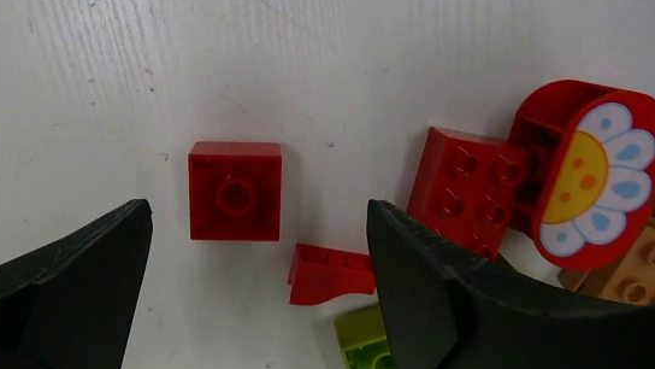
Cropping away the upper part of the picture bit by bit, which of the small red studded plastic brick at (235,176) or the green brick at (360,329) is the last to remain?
the green brick
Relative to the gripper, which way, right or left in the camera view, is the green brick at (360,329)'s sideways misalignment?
right
